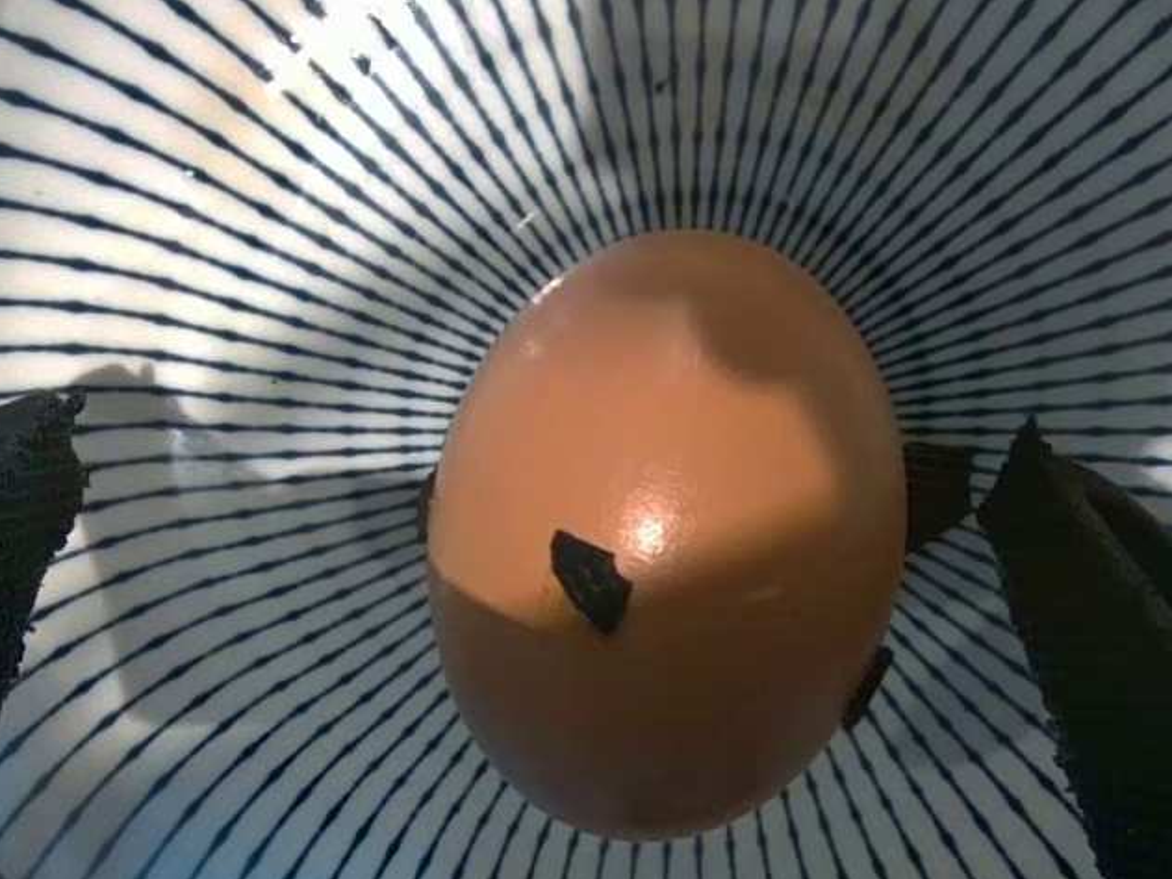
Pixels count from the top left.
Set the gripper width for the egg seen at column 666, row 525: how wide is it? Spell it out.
Four centimetres
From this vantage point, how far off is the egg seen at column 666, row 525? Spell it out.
Nine centimetres
